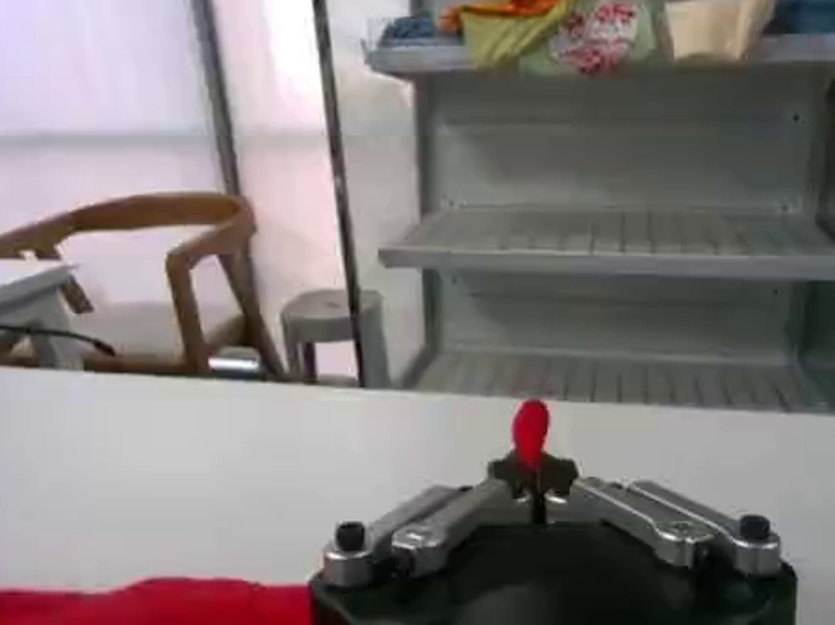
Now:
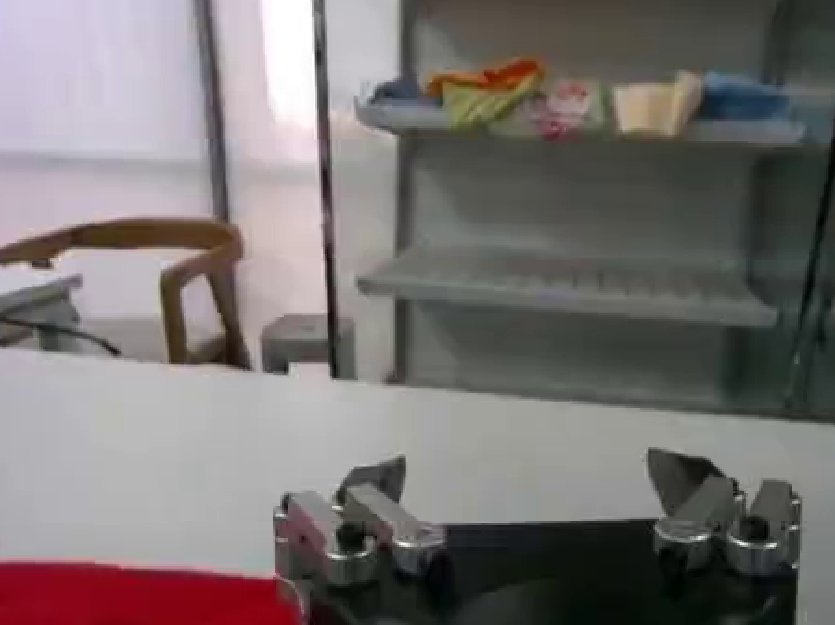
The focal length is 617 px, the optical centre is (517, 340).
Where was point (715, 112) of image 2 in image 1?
[790, 25]
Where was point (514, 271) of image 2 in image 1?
[554, 231]
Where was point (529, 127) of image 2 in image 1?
[566, 60]
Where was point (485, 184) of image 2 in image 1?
[514, 134]
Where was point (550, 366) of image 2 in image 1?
[595, 333]
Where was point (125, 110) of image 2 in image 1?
[119, 79]
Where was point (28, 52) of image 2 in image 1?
[11, 22]
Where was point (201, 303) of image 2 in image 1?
[213, 284]
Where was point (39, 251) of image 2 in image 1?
[42, 237]
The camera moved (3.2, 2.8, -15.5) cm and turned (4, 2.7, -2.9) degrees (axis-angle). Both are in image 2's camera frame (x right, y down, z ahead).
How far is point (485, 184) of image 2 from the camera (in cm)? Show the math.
Same point in image 1: (514, 134)
Lens distortion: small
Corrected for the turn = (514, 134) rotated by (-4, -2.7, 2.9) degrees = (494, 180)
Disparity in x = 494 - 485 = 9 px, too small to triangulate
Depth ~ 162.8 cm
